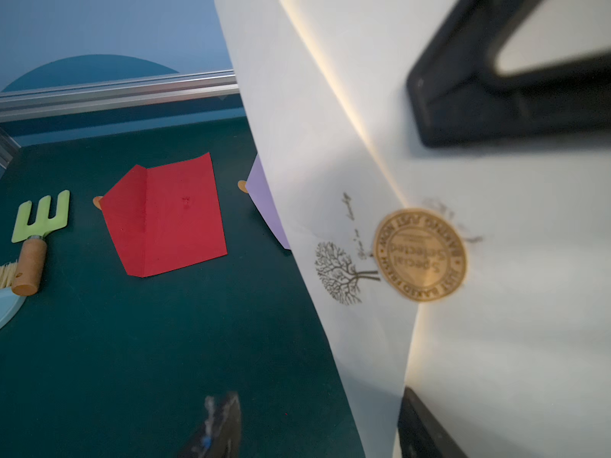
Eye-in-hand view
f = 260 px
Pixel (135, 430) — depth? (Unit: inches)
Around 9.6 inches
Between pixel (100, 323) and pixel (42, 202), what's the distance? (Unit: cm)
Around 25.0 centimeters
